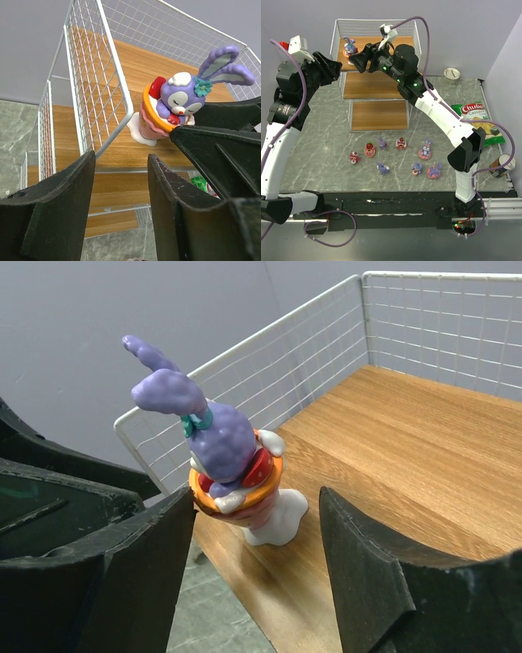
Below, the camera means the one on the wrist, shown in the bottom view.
Operator: Is the bunny at (232,445) less than 5 inches away from where the picture was taken? Answer yes or no.
Robot: Yes
Operator: the depth at the shelf at (391,440)? Answer in inches.
Robot: Around 7.6 inches
Operator: Which one is closer up, point (276,600) or point (346,398)?
Robot: Point (276,600)
Operator: need distance the bunny at (232,445) to the shelf at (391,440)
Answer in inches.
Robot: Around 4.8 inches
Operator: How far off is point (293,304) from whoever took this picture? Answer in inches.
Robot: Around 23.6 inches
Operator: Tell me the distance from the viewpoint to point (445,559). Answer in inches.
Robot: Around 2.6 inches
Operator: dist point (349,351) to point (445,559)? Answer in inches.
Robot: Around 8.5 inches
